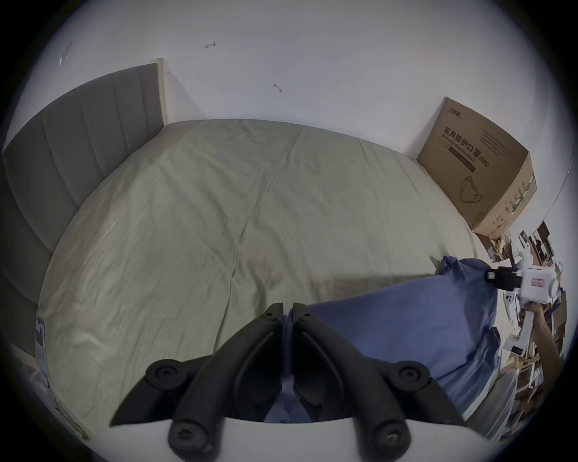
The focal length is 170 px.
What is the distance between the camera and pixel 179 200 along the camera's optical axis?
0.991 ft

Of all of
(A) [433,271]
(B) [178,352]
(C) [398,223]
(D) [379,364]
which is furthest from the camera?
(C) [398,223]

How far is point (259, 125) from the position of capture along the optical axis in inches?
25.17

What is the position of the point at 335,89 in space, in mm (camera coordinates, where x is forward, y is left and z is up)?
(602, -219, 670)

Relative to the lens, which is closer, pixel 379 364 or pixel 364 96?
pixel 379 364

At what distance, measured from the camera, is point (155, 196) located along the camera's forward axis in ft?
0.978

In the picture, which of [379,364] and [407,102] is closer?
[379,364]

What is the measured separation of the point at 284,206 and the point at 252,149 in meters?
0.267

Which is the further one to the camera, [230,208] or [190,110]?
[190,110]

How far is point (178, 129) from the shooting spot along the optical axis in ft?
1.878

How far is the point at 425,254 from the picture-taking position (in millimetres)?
318

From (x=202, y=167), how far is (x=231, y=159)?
0.084 meters

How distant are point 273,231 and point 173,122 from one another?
913 mm

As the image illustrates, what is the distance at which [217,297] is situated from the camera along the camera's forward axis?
20.6cm

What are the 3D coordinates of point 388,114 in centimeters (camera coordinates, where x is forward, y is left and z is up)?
(67.1, -52.7, 62.7)

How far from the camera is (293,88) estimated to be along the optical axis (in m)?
0.607

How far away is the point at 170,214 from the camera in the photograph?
27.6 cm

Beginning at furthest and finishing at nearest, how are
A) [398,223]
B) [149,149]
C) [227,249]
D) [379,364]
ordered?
[149,149]
[398,223]
[227,249]
[379,364]

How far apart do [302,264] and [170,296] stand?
0.661ft

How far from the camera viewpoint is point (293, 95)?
25.02 inches

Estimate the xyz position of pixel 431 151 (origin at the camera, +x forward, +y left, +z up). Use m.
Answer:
(0.721, -0.859, 0.485)

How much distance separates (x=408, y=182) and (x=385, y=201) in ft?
0.877

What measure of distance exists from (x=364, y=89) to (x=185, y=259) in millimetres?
966
